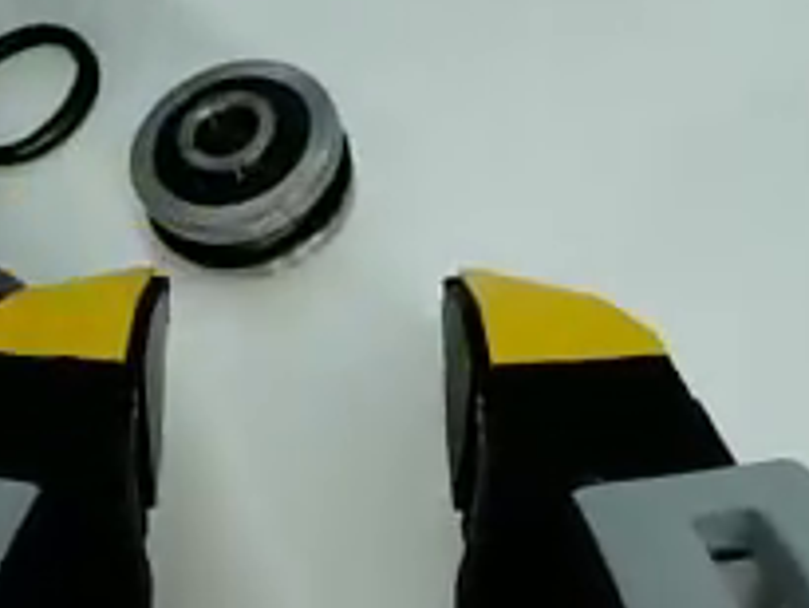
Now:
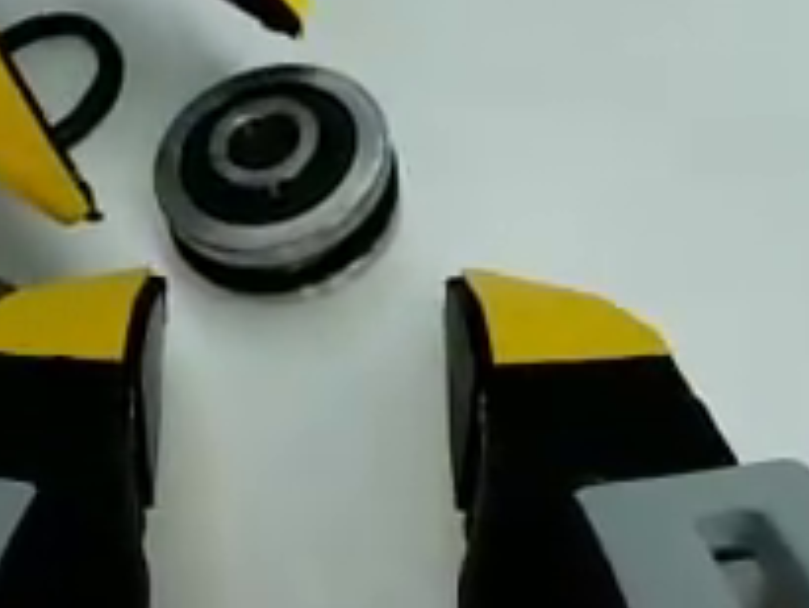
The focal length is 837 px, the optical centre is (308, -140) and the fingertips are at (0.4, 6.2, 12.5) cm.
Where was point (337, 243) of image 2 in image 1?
[299, 218]
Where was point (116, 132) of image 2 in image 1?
[94, 131]
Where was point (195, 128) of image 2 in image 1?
[165, 122]
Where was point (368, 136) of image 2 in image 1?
[321, 120]
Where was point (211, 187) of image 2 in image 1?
[181, 173]
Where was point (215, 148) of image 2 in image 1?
[183, 138]
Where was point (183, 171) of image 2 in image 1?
[155, 160]
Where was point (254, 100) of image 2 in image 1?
[217, 94]
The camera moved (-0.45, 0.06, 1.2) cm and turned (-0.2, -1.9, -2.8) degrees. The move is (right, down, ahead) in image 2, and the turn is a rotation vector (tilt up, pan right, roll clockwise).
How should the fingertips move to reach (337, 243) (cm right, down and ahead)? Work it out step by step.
Same point in image 1: (299, 218)
Lens distortion: too large to triangulate
Estimated depth ~ 12.5 cm
Right of the camera ~ 0.5 cm
Down from the camera ~ 6.2 cm
Offset = (right, down, depth) - fingertips = (0.5, 6.2, 12.5) - (0.4, 6.2, 12.5) = (0.1, 0.0, 0.0) cm
Would the fingertips close on that exact spot? yes
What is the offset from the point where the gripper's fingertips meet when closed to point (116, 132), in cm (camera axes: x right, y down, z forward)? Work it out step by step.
Same point in image 1: (94, 131)
Lens distortion: too large to triangulate
Estimated depth ~ 17.0 cm
Right of the camera ~ -4.1 cm
Down from the camera ~ 5.8 cm
Offset = (right, down, depth) - fingertips = (-4.1, 5.8, 17.0) - (0.4, 6.2, 12.5) = (-4.5, -0.4, 4.5) cm
Would the fingertips close on that exact spot? no
